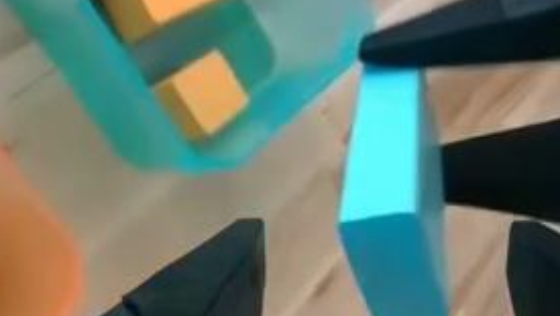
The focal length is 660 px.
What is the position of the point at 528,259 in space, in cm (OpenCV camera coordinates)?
(3.7, 1.5, 9.4)

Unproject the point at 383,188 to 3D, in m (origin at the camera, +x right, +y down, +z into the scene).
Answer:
(0.019, 0.005, 0.119)

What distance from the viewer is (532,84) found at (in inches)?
19.82

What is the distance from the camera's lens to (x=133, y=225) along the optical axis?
0.993 ft

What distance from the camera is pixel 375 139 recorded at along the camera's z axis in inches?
5.23

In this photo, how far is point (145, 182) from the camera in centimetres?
30.9

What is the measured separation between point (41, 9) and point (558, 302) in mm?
236

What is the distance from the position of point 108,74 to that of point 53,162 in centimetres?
5.3

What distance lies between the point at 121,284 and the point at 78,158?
0.189 ft

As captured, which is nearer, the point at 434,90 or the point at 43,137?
the point at 43,137

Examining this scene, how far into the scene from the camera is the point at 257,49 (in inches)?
14.03

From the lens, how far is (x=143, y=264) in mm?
302

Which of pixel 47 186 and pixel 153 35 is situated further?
pixel 153 35

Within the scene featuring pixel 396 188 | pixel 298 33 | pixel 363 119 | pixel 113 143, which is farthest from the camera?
pixel 298 33

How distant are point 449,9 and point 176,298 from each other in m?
0.108

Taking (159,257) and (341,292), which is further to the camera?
(341,292)

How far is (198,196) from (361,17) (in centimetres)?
11.7

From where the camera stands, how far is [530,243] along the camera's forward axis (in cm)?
9.5

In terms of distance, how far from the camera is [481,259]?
435 mm

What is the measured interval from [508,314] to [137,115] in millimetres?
301

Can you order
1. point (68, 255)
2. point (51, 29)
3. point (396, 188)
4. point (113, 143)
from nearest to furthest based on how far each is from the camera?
point (396, 188)
point (68, 255)
point (51, 29)
point (113, 143)

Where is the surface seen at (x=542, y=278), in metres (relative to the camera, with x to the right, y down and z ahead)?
(0.037, 0.017, 0.089)

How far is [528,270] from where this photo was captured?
95 mm
